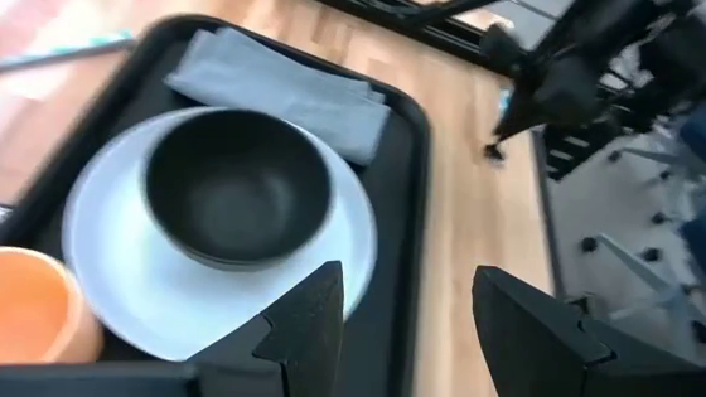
Where does the cup at pixel 30,319 sit laterally compared with the fingertips? [millimeters] Use signs: + is right. -259
What's the forward offset of the black tray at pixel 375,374 from the fingertips along the tool axis? [millimeters] 204
How far must the end effector travel sideways and vertically to aim directly at the black tray? [millimeters] Use signs: + is right and up. (-8, -216)
What vertical jog, in the gripper's own frame, puts the fingertips in line with the cup at pixel 30,319? [millimeters] Use signs: + is up. -121
